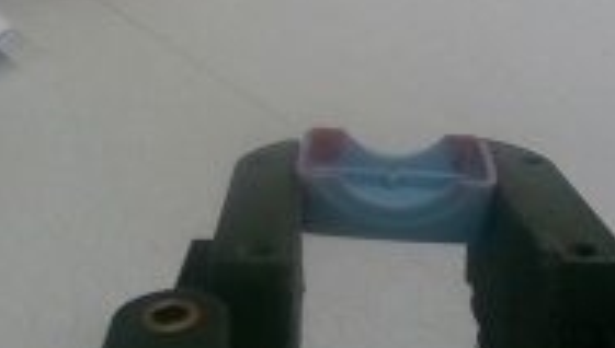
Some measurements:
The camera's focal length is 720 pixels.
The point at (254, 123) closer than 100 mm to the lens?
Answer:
No
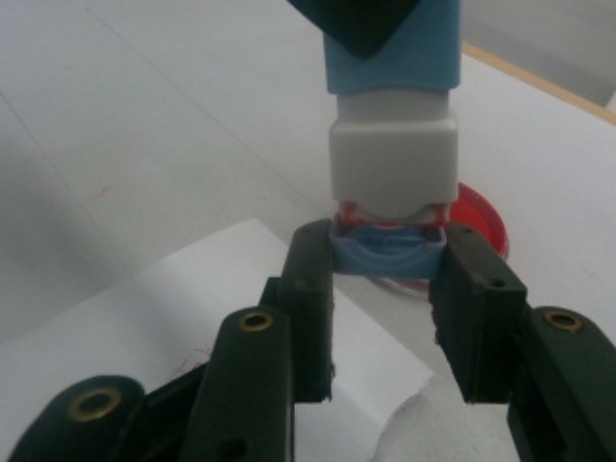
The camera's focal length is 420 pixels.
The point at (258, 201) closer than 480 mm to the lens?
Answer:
Yes
